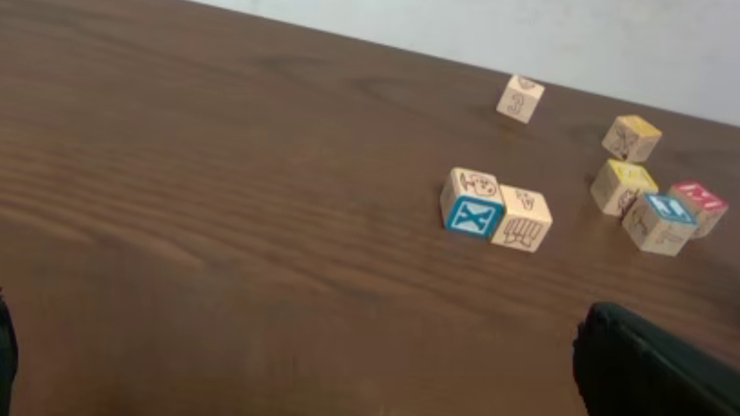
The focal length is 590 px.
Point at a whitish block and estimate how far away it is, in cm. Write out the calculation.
Location: (690, 193)
Edges: (688, 181), (713, 226)
Size in the image = sqrt((713 - 688)^2 + (226 - 181)^2) = 51 px
Actual size ≈ 3.6 cm
Distance = focal length * actual size / size in the image = 590 * 3.6 / 51 = 41.6 cm
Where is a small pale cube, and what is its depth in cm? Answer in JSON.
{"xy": [633, 137], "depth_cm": 50.4}
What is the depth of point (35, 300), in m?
0.279
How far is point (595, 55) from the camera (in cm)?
60.7
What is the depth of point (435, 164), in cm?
45.0
